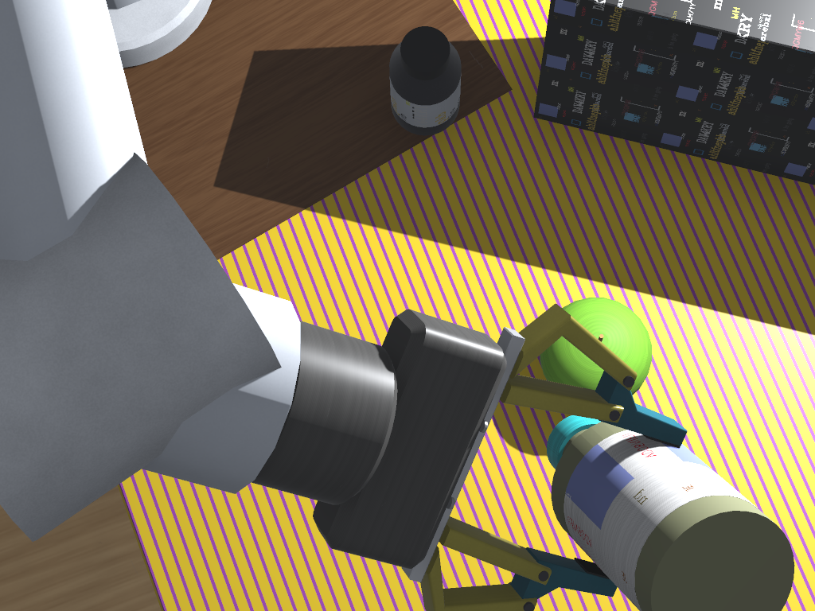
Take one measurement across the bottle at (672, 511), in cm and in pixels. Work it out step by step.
Actual size ~ 6.0 cm
Edges: (613, 582), (710, 468)
Size in the image = sqrt((710 - 613)**2 + (582 - 468)**2) = 150 px
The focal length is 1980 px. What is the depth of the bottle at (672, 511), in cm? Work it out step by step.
Depth = focal length * actual size / size in the image = 1980 * 6.0 / 150 = 79.2 cm
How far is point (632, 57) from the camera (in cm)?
114.7
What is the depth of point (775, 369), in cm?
123.4
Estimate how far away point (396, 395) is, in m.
0.753
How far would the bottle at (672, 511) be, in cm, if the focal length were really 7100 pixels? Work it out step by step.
Depth = focal length * actual size / size in the image = 7100 * 6.0 / 150 = 284.0 cm
